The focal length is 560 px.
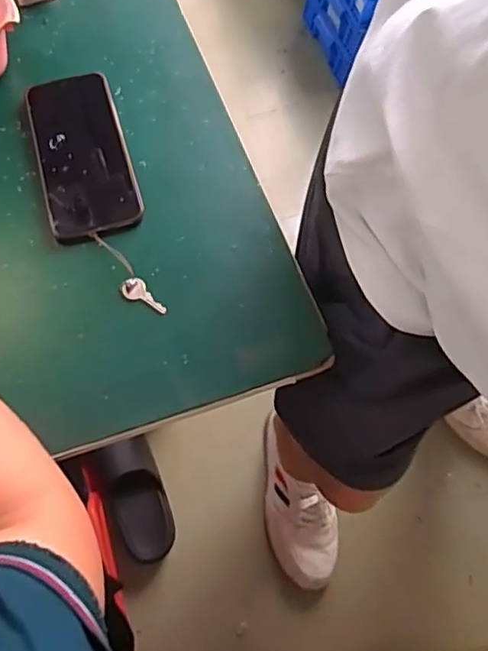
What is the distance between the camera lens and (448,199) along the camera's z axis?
0.301 meters

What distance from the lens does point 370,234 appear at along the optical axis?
1.365 feet

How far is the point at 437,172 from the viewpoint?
0.307 metres

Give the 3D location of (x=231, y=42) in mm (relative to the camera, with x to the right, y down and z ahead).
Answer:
(-33, -818, 1494)

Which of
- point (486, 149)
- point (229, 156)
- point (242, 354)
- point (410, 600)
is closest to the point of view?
point (486, 149)

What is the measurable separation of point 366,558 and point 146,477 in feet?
1.326

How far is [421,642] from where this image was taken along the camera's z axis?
108.4 cm

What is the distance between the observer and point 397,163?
338 mm

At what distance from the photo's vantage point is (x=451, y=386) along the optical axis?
494 mm

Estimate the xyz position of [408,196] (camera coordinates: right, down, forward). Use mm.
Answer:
(96, -80, 339)

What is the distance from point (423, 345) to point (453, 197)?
18.0cm

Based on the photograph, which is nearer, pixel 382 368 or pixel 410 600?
pixel 382 368

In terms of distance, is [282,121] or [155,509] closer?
[155,509]

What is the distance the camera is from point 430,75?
30.5 cm

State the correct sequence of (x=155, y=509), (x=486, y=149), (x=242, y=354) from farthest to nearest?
(x=155, y=509) > (x=242, y=354) > (x=486, y=149)

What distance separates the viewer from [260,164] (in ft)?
3.900

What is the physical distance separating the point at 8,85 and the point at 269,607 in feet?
2.973

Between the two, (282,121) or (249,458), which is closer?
(249,458)

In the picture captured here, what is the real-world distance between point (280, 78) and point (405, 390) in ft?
3.837

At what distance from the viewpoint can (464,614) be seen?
3.621ft

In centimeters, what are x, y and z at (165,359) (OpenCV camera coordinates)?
(-5.9, 1.9, 42.1)

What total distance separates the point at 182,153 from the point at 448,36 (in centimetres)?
24.0

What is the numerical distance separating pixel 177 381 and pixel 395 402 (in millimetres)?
185
